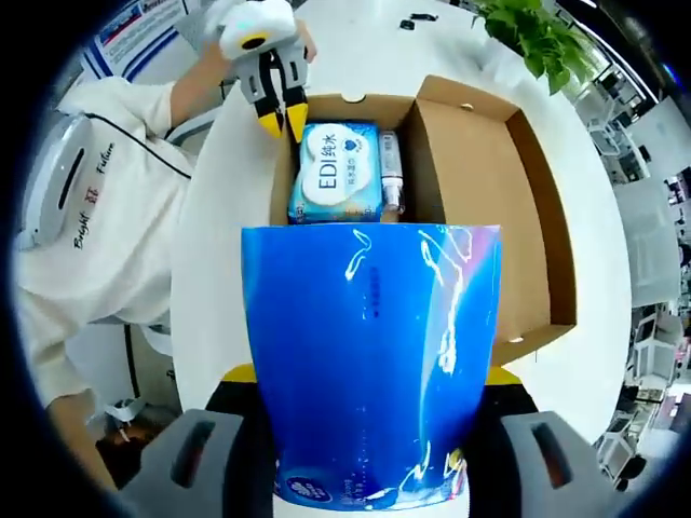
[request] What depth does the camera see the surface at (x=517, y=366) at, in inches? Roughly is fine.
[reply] About 11 inches
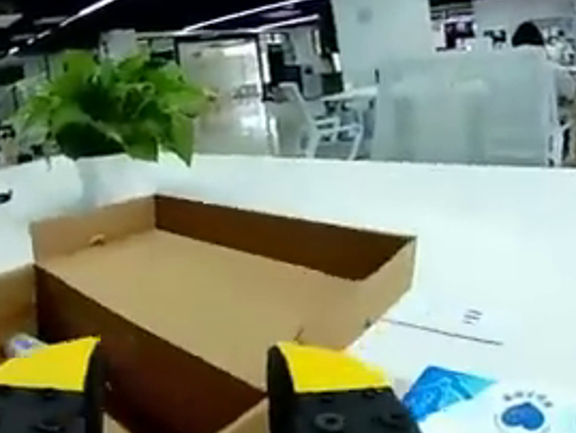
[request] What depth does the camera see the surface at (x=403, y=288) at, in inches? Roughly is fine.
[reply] About 12 inches
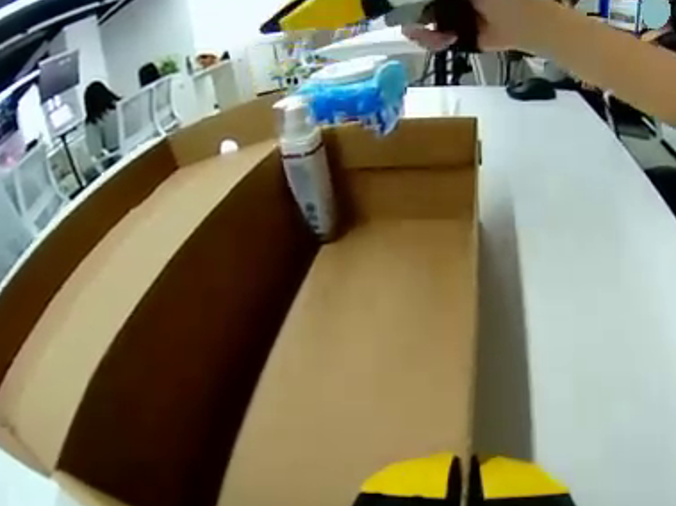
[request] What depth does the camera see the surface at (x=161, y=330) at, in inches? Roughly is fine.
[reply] About 7 inches
